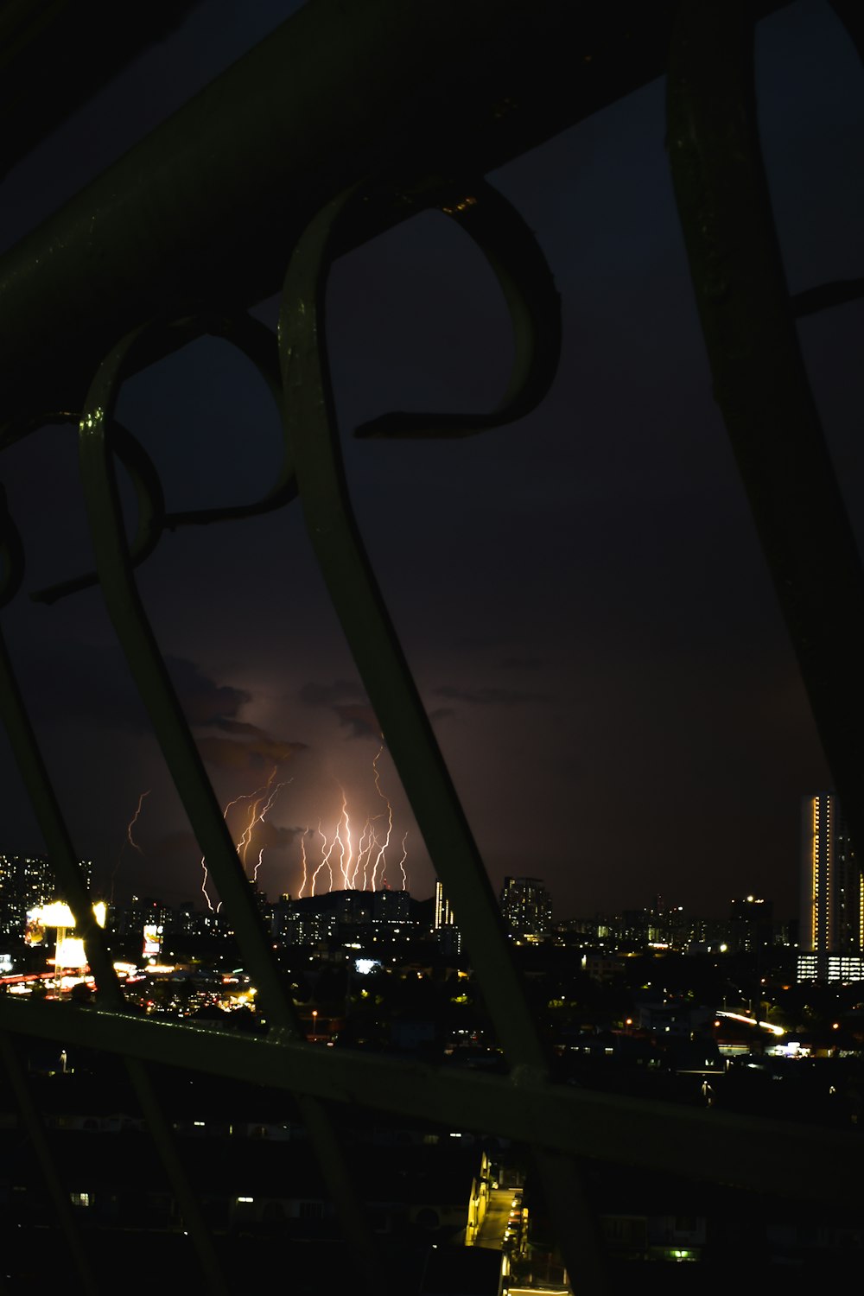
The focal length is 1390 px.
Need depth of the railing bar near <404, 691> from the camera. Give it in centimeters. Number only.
63.1
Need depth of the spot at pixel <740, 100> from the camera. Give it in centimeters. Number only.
51.5
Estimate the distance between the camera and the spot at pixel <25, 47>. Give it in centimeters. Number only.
87.0
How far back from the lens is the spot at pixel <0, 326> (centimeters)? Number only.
89.3
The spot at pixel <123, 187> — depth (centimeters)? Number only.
78.3
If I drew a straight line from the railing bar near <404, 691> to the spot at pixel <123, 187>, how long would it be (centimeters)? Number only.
35.7
